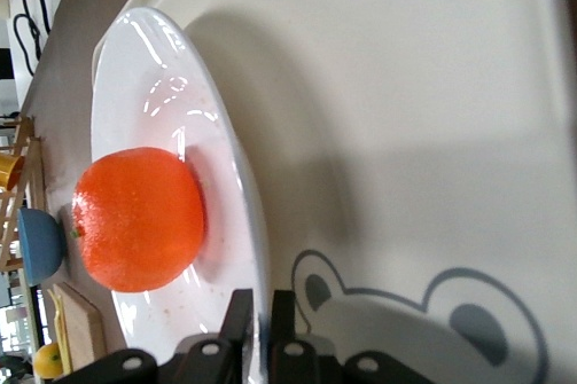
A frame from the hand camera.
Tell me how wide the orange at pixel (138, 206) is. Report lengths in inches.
2.2 inches.

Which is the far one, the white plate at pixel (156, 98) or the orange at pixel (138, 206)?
The white plate.

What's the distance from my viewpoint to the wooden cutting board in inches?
22.9 inches.

